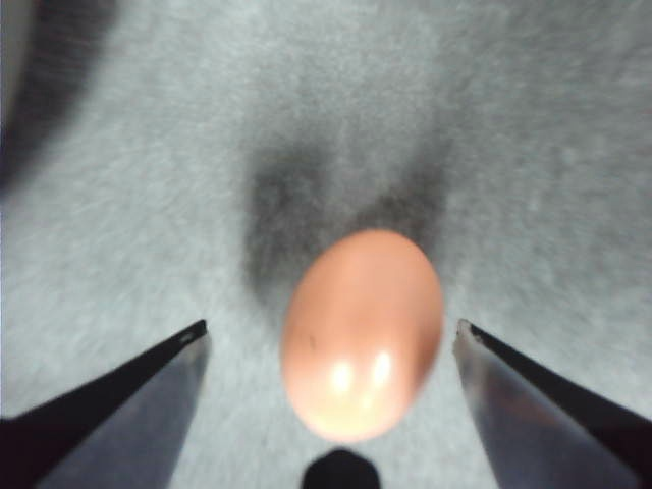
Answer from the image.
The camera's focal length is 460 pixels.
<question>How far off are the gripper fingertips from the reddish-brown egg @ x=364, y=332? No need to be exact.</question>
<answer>1 inch</answer>
